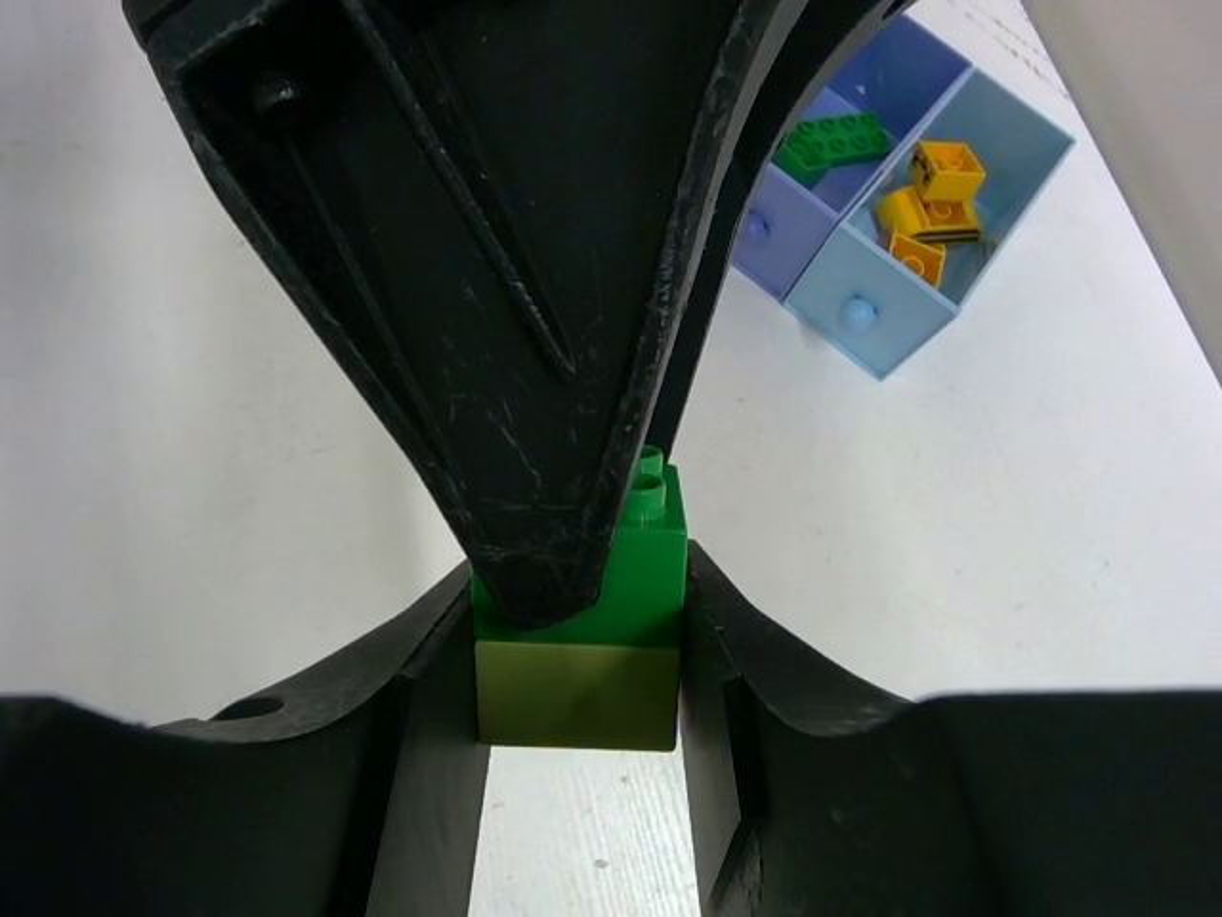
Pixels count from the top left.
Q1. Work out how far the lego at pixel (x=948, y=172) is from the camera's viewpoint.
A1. 43.1 centimetres

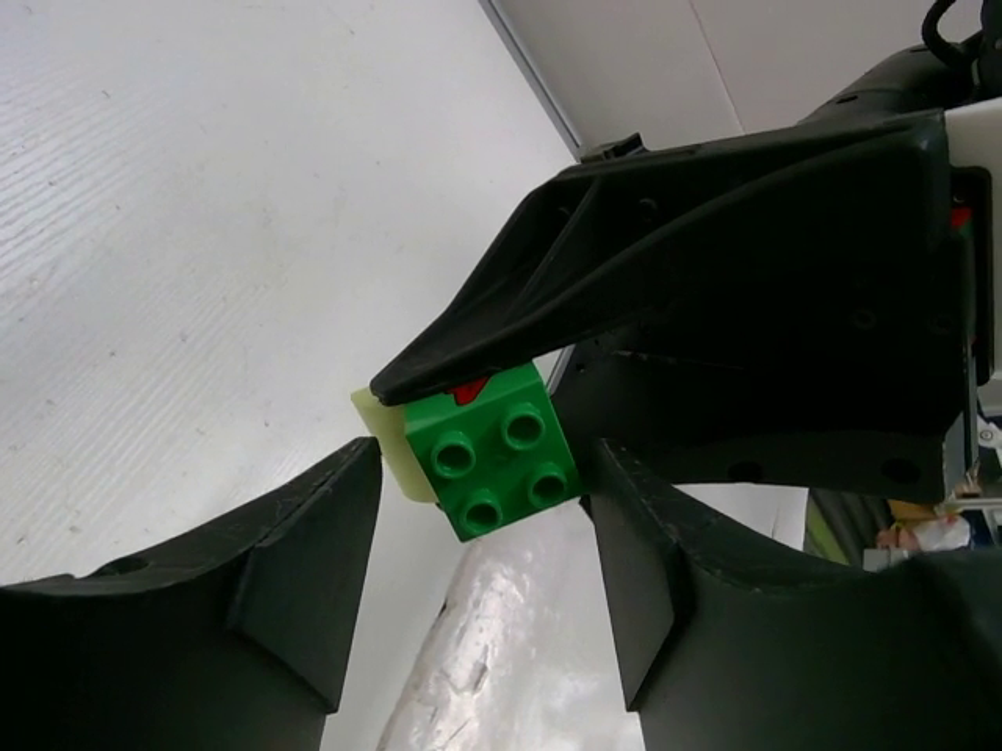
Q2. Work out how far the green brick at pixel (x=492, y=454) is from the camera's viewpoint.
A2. 13.4 centimetres

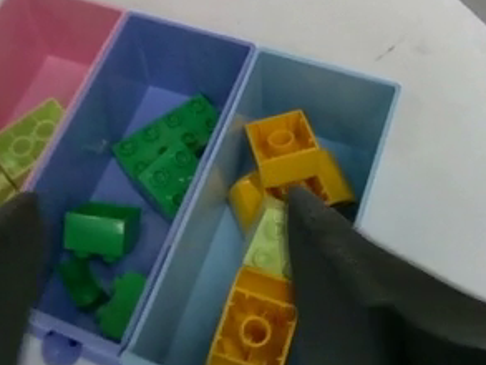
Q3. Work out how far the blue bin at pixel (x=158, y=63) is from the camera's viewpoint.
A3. 38.7 centimetres

